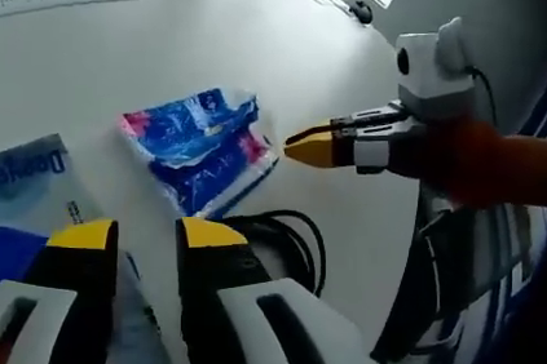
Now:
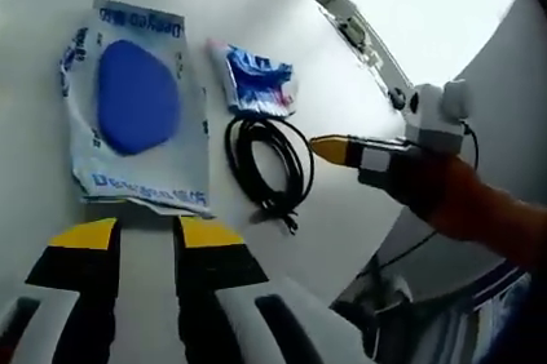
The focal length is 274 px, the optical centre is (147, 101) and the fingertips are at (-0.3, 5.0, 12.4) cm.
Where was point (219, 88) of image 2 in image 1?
[155, 205]
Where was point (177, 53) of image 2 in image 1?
[70, 203]
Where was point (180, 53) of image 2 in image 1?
[73, 202]
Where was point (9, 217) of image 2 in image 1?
out of view
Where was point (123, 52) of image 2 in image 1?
out of view
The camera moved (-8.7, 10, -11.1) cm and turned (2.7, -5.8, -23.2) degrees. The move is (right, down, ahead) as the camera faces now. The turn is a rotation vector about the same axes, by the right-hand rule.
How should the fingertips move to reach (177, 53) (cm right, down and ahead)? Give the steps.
In image 1: (70, 203)
Lens distortion: small
With the camera's turn undone = (70, 203) rotated by (-2.7, 5.8, 23.2) degrees = (62, 181)
Parallax in y = 181 - 53 = 128 px
Pixels from centre = 181 - 101 = 80 px
Depth = (focal length * move down - pixels from centre * move ahead) / parallax = (274 * 10 - 80 * (-11.1)) / 128 = (2740 - (-888)) / 128 = 3628 / 128 = 28.3 cm
Right of the camera = (x - centre x) * depth / focal length = (177 - 147) * 28.3 / 274 = 3.1 cm
Down from the camera = (y - centre y) * depth / focal length = (53 - 101) * 28.3 / 274 = -5.0 cm
Offset = (right, down, depth) - fingertips = (3.1, -5.0, 28.3) - (-0.3, 5.0, 12.4) = (3.4, -10.0, 15.9) cm
Would the fingertips close on that exact spot? no
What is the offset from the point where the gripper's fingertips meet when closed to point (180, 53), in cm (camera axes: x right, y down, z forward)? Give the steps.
In image 1: (73, 202)
Lens distortion: small
With the camera's turn undone = (73, 202) rotated by (-2.7, 5.8, 23.2) degrees = (65, 182)
Parallax in y = 182 - 53 = 129 px
Pixels from centre = 182 - 101 = 81 px
Depth = (focal length * move down - pixels from centre * move ahead) / parallax = (274 * 10 - 81 * (-11.1)) / 129 = (2740 - (-899.1)) / 129 = 3639.1 / 129 = 28.2 cm
Right of the camera = (x - centre x) * depth / focal length = (180 - 147) * 28.2 / 274 = 3.4 cm
Down from the camera = (y - centre y) * depth / focal length = (53 - 101) * 28.2 / 274 = -4.9 cm
Offset = (right, down, depth) - fingertips = (3.4, -4.9, 28.2) - (-0.3, 5.0, 12.4) = (3.7, -9.9, 15.8) cm
Would the fingertips close on that exact spot? no
